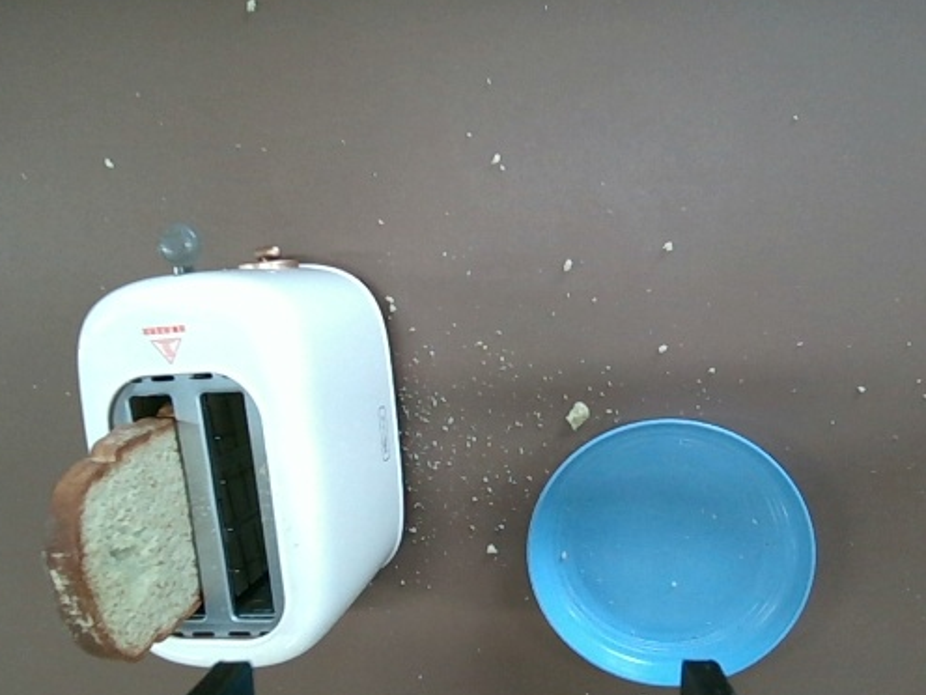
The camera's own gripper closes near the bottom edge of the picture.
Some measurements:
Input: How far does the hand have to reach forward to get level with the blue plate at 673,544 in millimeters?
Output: 351 millimetres
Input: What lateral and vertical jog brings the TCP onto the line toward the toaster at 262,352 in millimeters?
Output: 119 millimetres to the left and 70 millimetres up
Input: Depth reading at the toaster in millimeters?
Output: 367 millimetres
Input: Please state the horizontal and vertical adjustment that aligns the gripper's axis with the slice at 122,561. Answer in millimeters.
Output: 178 millimetres to the left and 29 millimetres down
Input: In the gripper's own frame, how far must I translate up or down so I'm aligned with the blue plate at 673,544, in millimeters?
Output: 71 millimetres down
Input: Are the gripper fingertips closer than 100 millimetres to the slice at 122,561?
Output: No
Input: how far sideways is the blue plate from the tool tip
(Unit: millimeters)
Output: 122 millimetres to the right
